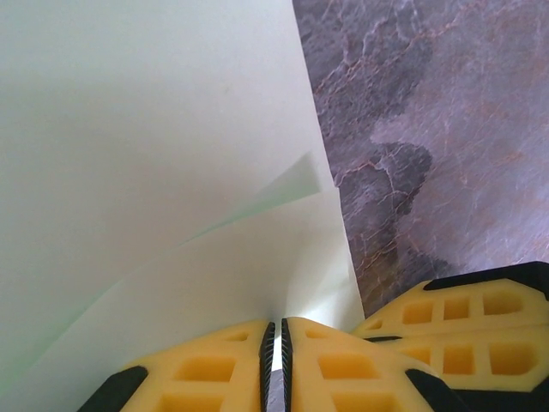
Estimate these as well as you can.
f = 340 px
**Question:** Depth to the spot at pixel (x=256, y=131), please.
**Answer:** 6.5 cm

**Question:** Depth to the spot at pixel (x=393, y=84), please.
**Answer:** 7.9 cm

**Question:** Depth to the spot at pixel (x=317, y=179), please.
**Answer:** 7.9 cm

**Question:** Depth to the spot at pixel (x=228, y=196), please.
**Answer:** 6.8 cm

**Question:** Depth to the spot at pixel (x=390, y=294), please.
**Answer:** 12.4 cm

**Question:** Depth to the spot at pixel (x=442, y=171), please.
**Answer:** 10.7 cm

